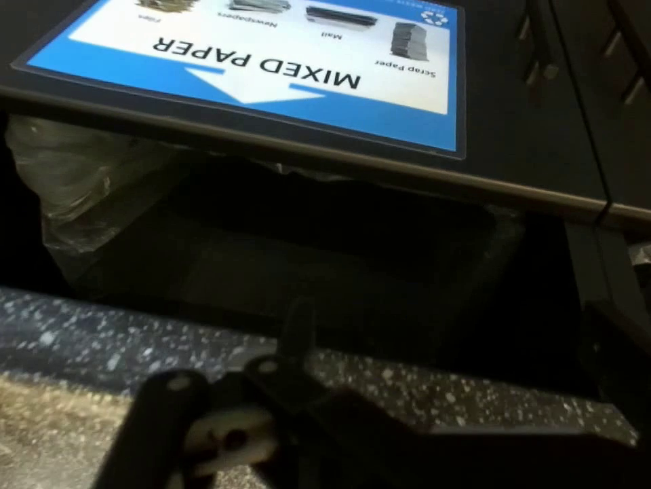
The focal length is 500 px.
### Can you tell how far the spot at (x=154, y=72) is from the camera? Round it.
approximately 34 cm

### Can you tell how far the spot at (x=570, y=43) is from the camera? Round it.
approximately 43 cm

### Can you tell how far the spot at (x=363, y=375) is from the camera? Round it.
approximately 19 cm

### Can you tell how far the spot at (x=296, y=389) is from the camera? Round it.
approximately 11 cm

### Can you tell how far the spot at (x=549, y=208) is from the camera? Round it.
approximately 31 cm

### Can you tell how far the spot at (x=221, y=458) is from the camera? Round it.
approximately 11 cm

